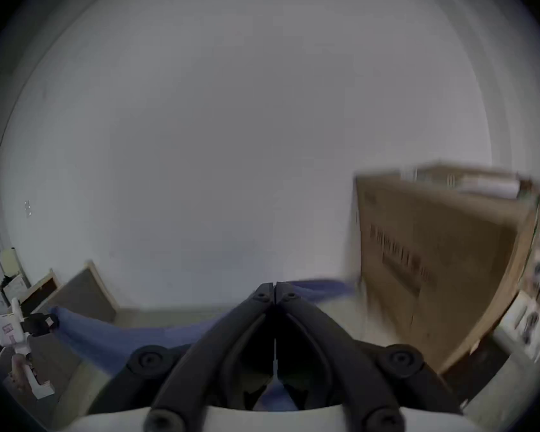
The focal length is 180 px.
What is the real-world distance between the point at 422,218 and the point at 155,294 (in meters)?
1.184

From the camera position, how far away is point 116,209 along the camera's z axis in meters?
0.667

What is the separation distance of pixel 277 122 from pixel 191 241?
582 millimetres

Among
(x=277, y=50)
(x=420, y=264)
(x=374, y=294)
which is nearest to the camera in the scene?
(x=420, y=264)

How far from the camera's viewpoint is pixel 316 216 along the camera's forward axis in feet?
2.310

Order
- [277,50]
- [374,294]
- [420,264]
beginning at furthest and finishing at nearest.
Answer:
[374,294] > [277,50] > [420,264]

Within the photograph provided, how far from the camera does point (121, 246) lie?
729mm

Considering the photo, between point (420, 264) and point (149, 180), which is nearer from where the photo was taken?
point (420, 264)

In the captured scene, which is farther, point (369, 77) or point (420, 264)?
point (369, 77)

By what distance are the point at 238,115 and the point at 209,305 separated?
0.851 meters

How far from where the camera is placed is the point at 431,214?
11.36 inches

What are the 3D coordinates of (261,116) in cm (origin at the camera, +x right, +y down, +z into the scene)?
(-3.3, -35.2, 58.4)

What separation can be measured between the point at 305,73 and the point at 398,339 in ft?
3.208

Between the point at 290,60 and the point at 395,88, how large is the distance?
0.476 meters

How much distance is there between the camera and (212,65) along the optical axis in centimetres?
51.2

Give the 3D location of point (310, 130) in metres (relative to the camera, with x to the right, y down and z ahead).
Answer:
(0.149, -0.310, 0.603)

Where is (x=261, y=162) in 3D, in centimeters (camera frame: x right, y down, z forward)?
(-3.3, -19.2, 63.5)

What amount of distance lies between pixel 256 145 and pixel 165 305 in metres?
0.954

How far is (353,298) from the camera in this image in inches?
25.35

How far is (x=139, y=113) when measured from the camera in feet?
1.798

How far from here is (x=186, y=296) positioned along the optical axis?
0.819 metres

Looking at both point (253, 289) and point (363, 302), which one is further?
point (253, 289)

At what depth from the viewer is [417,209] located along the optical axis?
0.333m
